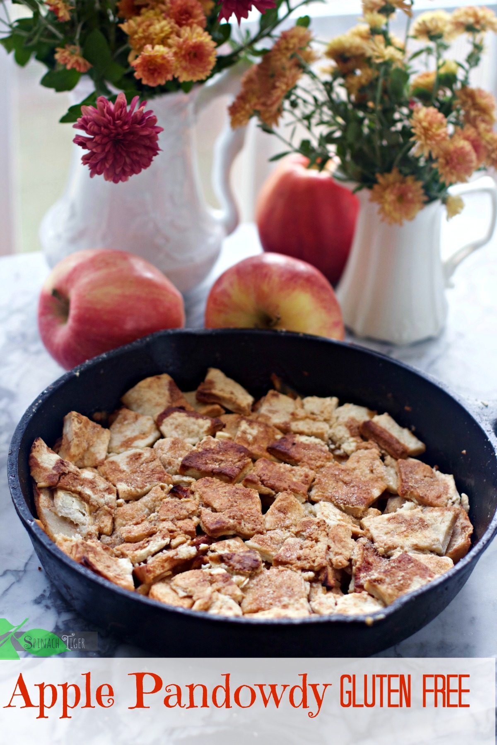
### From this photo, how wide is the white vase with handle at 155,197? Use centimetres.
18.9 cm

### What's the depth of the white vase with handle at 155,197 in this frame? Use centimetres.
67.0 cm

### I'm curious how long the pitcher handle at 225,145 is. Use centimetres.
12.2 cm

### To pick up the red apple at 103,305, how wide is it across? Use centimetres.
8.8 cm

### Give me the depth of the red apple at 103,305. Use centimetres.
61.0 cm

